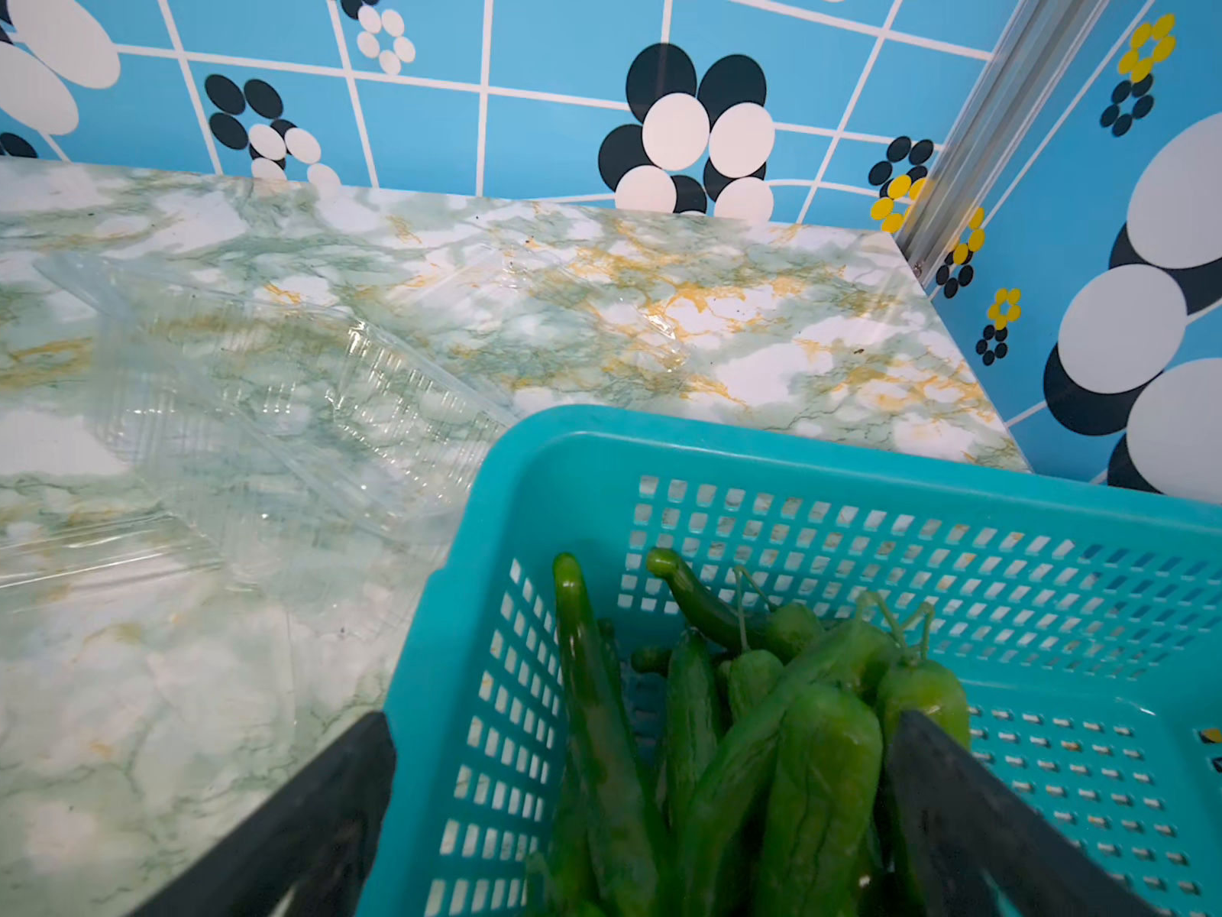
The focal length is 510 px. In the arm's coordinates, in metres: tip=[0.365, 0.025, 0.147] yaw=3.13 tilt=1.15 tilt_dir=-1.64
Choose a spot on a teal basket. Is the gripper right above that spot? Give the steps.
Teal basket: at (1131, 638)
Going straight down, the gripper lands at: (596, 794)
Error right in the picture ≈ 0.232 m
Error up in the picture ≈ 0.063 m
Picture right, in the arm's axes = (cos(yaw), sin(yaw)) = (cos(3.13), sin(3.13)) = (-1.000, 0.012)
Picture up, in the arm's axes = (-sin(yaw), cos(yaw)) = (-0.012, -1.000)
Move = error right · picture right + error up · picture up = 0.232 · (-1.000, 0.012) + 0.063 · (-0.012, -1.000) = (-0.233, -0.060) m
New position = tip + move = (0.365, 0.025) + (-0.233, -0.060) = (0.132, -0.035) m
Length of the move = √((-0.233)² + (-0.060)²) = 0.241 m
Lined up (within 0.02 m)? 0.241 ≥ 0.02, so no
